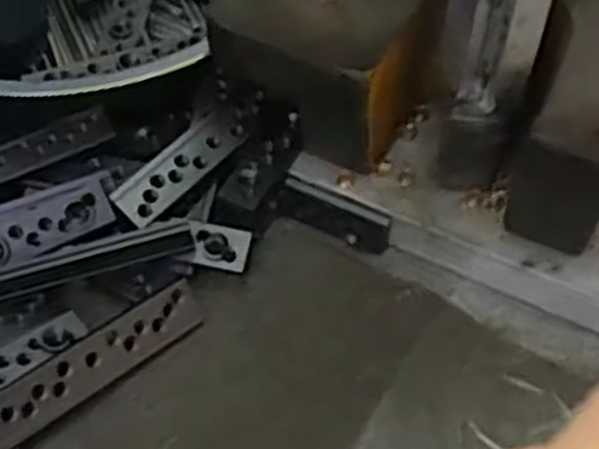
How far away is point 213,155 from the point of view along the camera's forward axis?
35.5 centimetres

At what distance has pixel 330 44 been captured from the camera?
0.317 m

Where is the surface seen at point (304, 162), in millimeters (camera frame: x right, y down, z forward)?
(2, -24, 363)

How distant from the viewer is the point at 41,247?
0.334m

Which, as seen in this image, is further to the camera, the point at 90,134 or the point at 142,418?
the point at 90,134

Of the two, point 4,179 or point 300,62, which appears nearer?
point 300,62

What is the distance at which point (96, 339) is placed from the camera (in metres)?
0.317

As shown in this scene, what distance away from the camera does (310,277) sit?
36.4 centimetres

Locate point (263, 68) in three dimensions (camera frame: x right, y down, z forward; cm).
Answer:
(-1.3, -5.4, 32.5)

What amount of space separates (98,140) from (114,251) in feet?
0.153

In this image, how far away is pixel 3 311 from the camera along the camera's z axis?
1.087 feet

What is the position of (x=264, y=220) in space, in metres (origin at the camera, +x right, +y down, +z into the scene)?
(-0.014, -0.001, 0.367)

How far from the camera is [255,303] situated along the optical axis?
34.8 centimetres

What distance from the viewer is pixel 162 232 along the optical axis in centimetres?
33.5

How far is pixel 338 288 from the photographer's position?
1.198 ft

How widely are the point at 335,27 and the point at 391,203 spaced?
71 millimetres

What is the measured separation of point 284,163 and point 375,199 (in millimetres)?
38

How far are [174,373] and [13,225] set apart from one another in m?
0.080

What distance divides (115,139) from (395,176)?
108 mm
